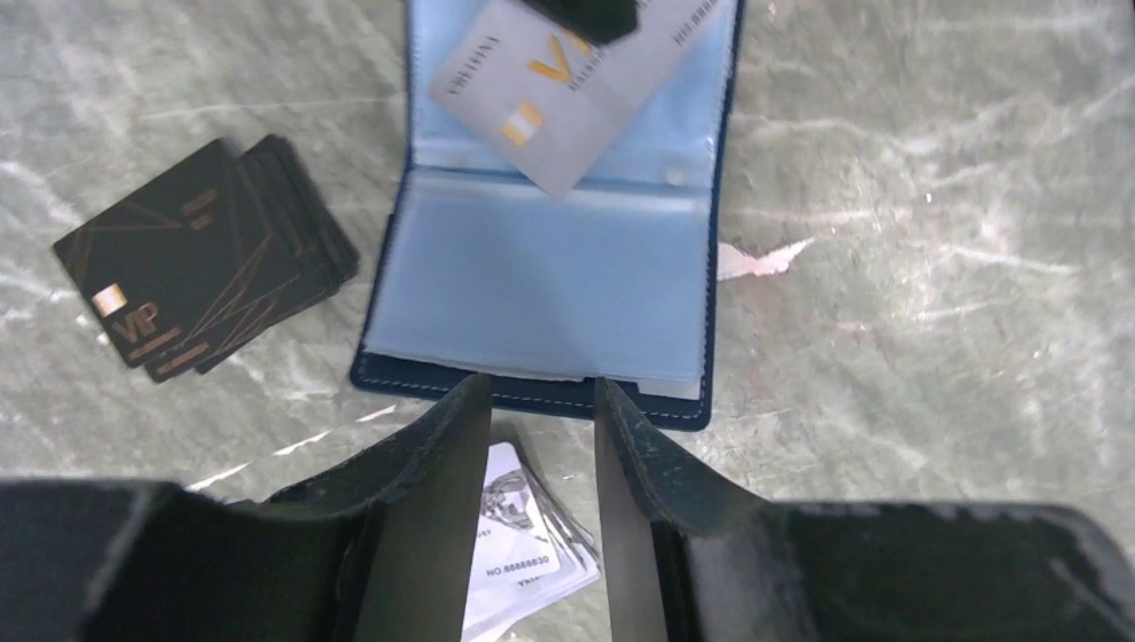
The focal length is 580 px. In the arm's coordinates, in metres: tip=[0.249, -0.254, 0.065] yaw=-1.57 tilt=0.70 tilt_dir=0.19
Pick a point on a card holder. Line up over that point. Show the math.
Card holder: pixel (541, 290)
Going straight down, the gripper lands at: (552, 375)
Offset right in the image ≈ -0.006 m
Offset up in the image ≈ 0.022 m
Image right, in the arm's axes = (cos(yaw), sin(yaw)) = (cos(-1.57), sin(-1.57)) = (0.001, -1.000)
Image up, in the arm's axes = (-sin(yaw), cos(yaw)) = (1.000, 0.001)
Move = offset right × image right + offset up × image up = -0.006 × (0.001, -1.000) + 0.022 × (1.000, 0.001) = (0.022, 0.006) m
Target = tip + move = (0.249, -0.254) + (0.022, 0.006) = (0.271, -0.248) m
Length of the move = √(0.022² + 0.006²) = 0.023 m
Lined up before moving (within 0.02 m)? 0.023 ≥ 0.02, so no
